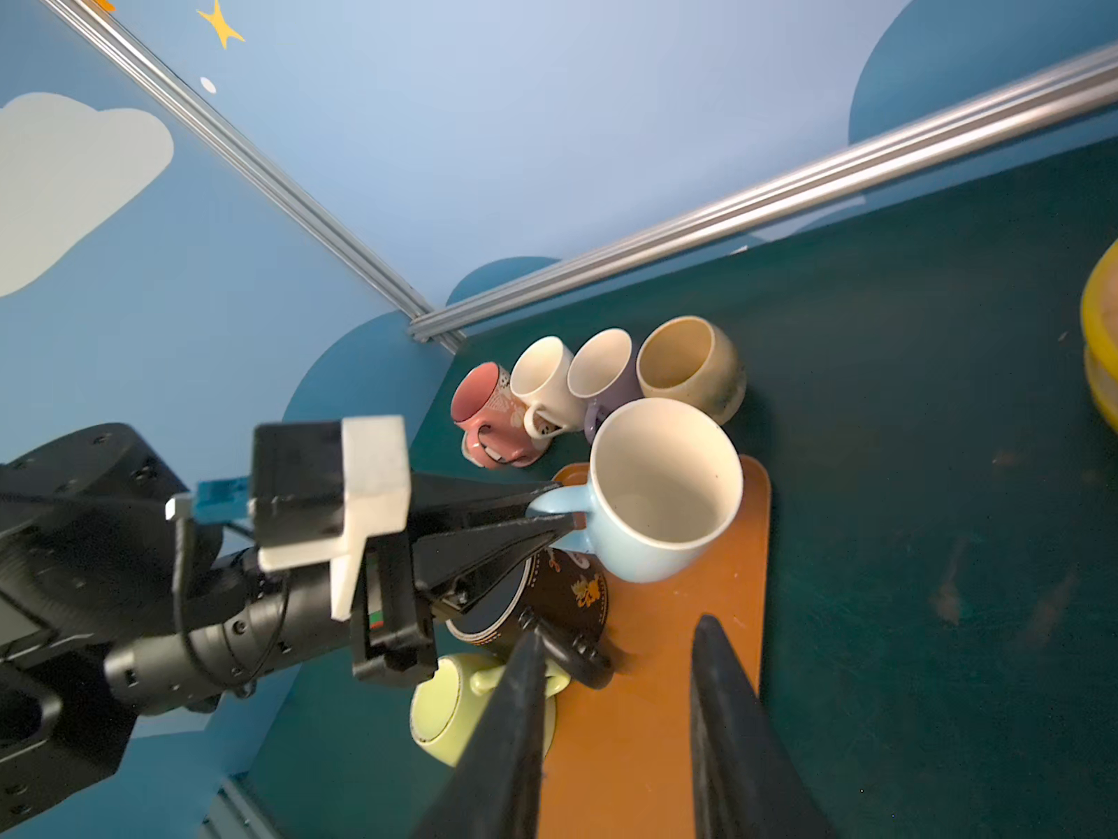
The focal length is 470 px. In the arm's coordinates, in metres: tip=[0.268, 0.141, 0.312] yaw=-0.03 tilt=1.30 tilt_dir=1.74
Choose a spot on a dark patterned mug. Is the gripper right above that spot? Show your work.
Dark patterned mug: pixel (566, 588)
Where the gripper would land: (890, 807)
Offset right in the picture ≈ -0.195 m
Offset up in the picture ≈ 0.143 m
Picture right, in the arm's axes = (cos(yaw), sin(yaw)) = (cos(-0.03), sin(-0.03)) = (1.000, -0.030)
Picture up, in the arm's axes = (-sin(yaw), cos(yaw)) = (0.030, 1.000)
Move = offset right × picture right + offset up × picture up = -0.195 × (1.000, -0.030) + 0.143 × (0.030, 1.000) = (-0.191, 0.149) m
Target = tip + move = (0.268, 0.141) + (-0.191, 0.149) = (0.077, 0.290) m
Length of the move = √((-0.191)² + 0.149²) = 0.242 m
Lined up (within 0.02 m)? 0.242 ≥ 0.02, so no
